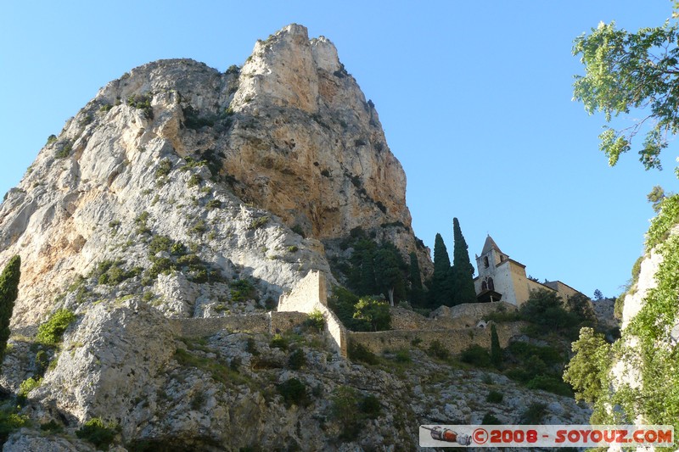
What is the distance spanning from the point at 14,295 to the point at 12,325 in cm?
2941

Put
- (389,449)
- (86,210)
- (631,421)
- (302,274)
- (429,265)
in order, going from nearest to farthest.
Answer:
(631,421), (389,449), (302,274), (86,210), (429,265)

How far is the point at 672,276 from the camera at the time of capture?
16641 millimetres

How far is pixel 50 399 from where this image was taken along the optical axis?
2428 cm

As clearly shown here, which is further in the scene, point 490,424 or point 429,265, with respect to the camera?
point 429,265

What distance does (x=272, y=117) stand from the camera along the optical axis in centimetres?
7156

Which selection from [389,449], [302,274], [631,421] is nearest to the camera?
[631,421]

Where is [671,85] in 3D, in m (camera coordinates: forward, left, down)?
(18.09, -9.15, -3.88)

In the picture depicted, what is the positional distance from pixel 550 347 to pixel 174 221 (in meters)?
31.8

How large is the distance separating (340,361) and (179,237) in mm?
27307

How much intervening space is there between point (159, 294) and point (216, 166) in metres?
20.8

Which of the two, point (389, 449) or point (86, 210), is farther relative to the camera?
point (86, 210)

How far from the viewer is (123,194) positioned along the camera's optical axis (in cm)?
6203

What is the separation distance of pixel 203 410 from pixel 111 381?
363cm

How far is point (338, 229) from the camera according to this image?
242 feet

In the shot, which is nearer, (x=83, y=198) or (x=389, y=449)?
(x=389, y=449)

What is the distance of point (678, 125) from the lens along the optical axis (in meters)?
18.6

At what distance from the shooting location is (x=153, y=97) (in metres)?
74.1

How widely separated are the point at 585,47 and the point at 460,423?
58.8ft

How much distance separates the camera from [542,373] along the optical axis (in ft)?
128

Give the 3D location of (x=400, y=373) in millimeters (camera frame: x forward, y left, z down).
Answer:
(33656, -3110, 7568)

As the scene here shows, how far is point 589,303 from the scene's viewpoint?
56438 millimetres

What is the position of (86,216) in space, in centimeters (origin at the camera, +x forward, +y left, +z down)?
(6181, 2384, -88)
